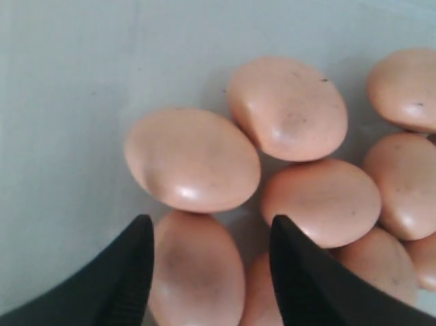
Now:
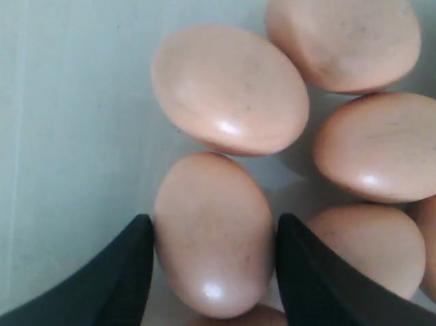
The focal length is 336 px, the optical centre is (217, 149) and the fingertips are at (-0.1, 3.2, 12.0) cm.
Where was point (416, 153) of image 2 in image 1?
[341, 212]
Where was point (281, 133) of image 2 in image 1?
[238, 196]
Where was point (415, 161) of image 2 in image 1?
[340, 217]
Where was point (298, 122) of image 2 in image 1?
[252, 186]
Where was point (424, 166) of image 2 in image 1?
[346, 221]
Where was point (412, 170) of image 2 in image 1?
[337, 224]
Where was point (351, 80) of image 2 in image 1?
[294, 154]
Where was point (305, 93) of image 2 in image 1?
[257, 161]
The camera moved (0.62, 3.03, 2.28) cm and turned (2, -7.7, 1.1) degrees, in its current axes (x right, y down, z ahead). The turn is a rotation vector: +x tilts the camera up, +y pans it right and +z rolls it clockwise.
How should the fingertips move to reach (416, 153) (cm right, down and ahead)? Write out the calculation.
Same point in image 1: (341, 212)
Lens distortion: small
Without the rotation = (341, 212) rotated by (-2, 7.7, -1.1) degrees = (398, 226)
Parallax in y = 226 - 153 = 73 px
Pixels from centre = 226 - 149 = 77 px
Depth = (focal length · move down - pixels from centre · move ahead) / parallax = (336 · 3.03 - 77 · 2.28) / 73 = (1018.08 - 175.56) / 73 = 842.52 / 73 = 11.5 cm
Right of the camera = (x - centre x) · depth / focal length = (416 - 217) · 11.5 / 336 = 6.8 cm
Down from the camera = (y - centre y) · depth / focal length = (153 - 149) · 11.5 / 336 = 0.1 cm
From the fingertips = (right, down, depth) - fingertips = (6.8, 0.1, 11.5) - (-0.1, 3.2, 12.0) = (6.9, -3.1, -0.5) cm
Between the fingers? no
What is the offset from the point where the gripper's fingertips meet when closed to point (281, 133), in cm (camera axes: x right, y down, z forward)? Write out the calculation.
Same point in image 1: (238, 196)
Lens distortion: small
Without the rotation = (238, 196) rotated by (-2, 7.7, -1.1) degrees = (285, 208)
Parallax in y = 208 - 133 = 75 px
Pixels from centre = 208 - 149 = 59 px
Depth = (focal length · move down - pixels from centre · move ahead) / parallax = (336 · 3.03 - 59 · 2.28) / 75 = (1018.08 - 134.52) / 75 = 883.56 / 75 = 11.8 cm
Right of the camera = (x - centre x) · depth / focal length = (281 - 217) · 11.8 / 336 = 2.2 cm
Down from the camera = (y - centre y) · depth / focal length = (133 - 149) · 11.8 / 336 = -0.6 cm
From the fingertips = (right, down, depth) - fingertips = (2.2, -0.6, 11.8) - (-0.1, 3.2, 12.0) = (2.3, -3.8, -0.2) cm
Between the fingers? no
